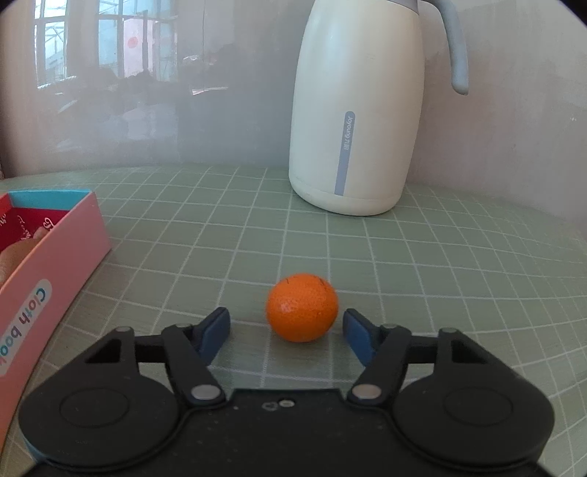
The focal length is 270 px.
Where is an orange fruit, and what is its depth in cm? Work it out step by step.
Location: (302, 303)
Endpoints: (266, 307), (338, 307)
Span in pixels = 338 - 266 = 72 px
Physical span ≈ 3.8 cm
Depth = focal length * physical span / span in pixels = 270 * 3.8 / 72 = 14.2 cm
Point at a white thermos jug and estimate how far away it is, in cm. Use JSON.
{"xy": [359, 78], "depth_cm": 18.2}
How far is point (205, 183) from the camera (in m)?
0.299
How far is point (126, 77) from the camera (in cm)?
28.8
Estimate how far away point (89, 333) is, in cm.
13.9
